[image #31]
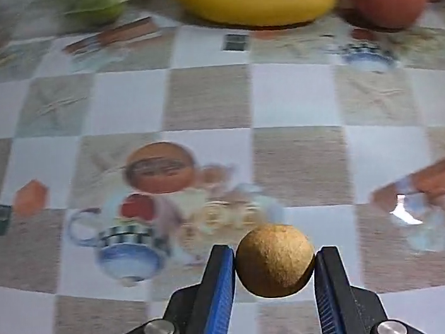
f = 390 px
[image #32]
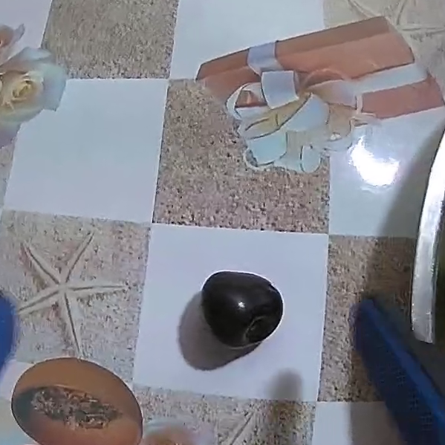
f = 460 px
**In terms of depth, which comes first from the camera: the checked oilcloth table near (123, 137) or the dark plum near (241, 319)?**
the dark plum

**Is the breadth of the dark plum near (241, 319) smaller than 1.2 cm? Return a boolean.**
false

